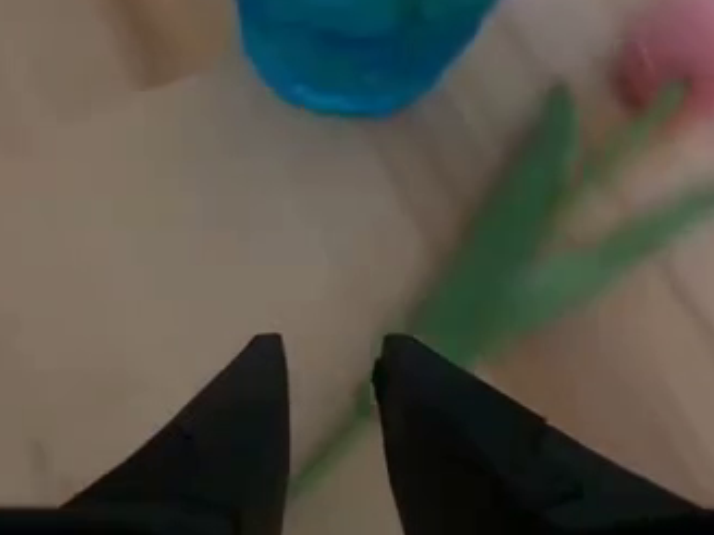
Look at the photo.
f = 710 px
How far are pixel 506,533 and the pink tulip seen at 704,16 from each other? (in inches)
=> 6.7 inches
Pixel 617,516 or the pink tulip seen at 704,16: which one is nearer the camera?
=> pixel 617,516
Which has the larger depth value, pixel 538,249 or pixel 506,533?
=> pixel 538,249
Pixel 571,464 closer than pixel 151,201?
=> yes
